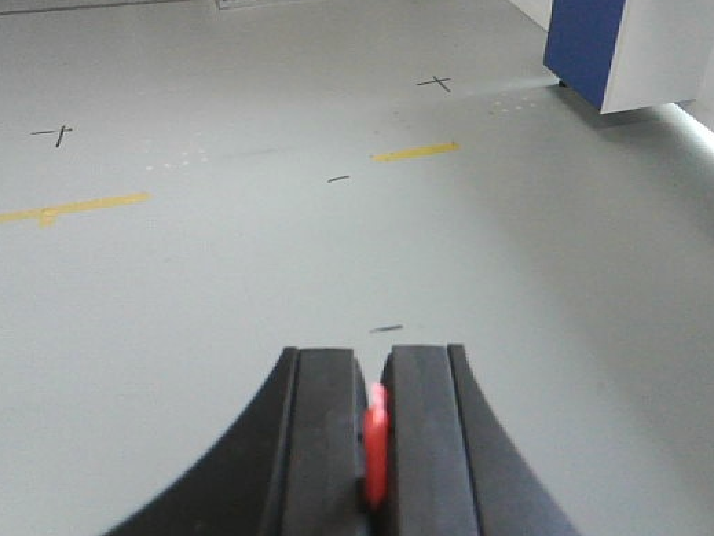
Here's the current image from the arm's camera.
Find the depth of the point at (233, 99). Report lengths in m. 2.33
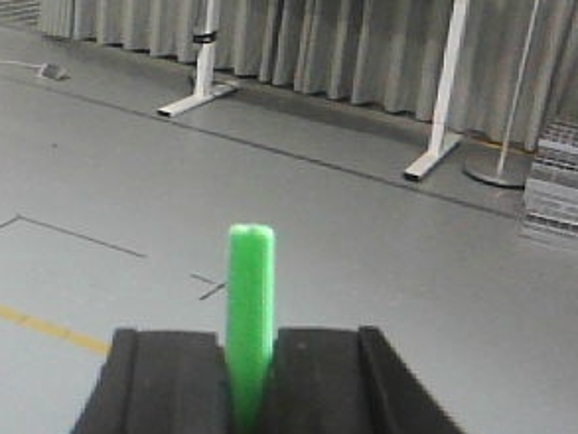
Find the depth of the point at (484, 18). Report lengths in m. 4.01
